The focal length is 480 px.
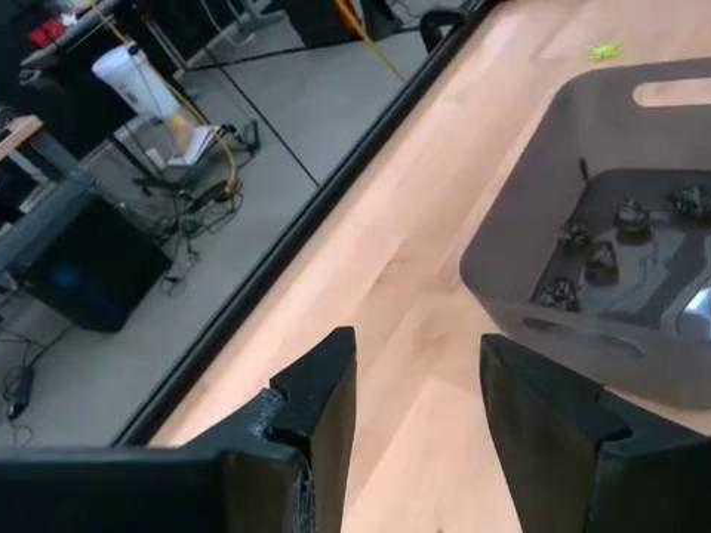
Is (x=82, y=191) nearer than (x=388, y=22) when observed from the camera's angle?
Yes

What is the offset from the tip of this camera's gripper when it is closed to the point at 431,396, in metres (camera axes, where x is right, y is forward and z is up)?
(0.038, 0.209, -0.066)

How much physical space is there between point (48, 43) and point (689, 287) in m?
2.859

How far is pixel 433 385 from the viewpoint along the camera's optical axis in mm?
322

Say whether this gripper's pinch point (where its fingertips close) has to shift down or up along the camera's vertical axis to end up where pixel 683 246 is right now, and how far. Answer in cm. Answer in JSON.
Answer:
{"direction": "up", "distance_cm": 3.3}

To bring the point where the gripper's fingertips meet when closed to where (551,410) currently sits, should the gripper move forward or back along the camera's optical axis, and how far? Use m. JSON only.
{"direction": "back", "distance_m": 0.041}

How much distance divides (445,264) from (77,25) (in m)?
2.630

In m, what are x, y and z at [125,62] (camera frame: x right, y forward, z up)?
(-1.319, 2.771, 1.167)

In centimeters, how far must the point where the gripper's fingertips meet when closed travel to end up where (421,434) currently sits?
21.4

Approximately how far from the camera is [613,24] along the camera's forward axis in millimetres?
495

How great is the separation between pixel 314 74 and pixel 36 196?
184.5 centimetres

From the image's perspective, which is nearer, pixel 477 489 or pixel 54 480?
pixel 54 480

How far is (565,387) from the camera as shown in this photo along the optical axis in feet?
0.238

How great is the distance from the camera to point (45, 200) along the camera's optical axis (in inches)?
99.28

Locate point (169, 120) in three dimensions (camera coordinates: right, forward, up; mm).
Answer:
(-1147, 2988, 901)

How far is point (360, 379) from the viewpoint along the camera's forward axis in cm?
35.4

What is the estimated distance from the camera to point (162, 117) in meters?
2.980

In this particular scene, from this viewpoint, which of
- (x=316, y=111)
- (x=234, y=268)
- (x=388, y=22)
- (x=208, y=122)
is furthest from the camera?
(x=208, y=122)

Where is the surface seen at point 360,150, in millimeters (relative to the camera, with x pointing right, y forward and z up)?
(6, 540, 130)

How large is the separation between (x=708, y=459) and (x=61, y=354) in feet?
9.513

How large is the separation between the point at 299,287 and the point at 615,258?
27.1 cm

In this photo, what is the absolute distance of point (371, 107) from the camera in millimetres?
2501

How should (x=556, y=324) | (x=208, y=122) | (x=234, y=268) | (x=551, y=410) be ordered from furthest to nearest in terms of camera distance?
(x=208, y=122), (x=234, y=268), (x=556, y=324), (x=551, y=410)

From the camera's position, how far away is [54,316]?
2.798 meters

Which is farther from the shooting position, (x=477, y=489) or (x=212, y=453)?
(x=477, y=489)

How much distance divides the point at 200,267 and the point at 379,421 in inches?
85.62

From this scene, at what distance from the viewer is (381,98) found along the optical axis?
2.520 meters
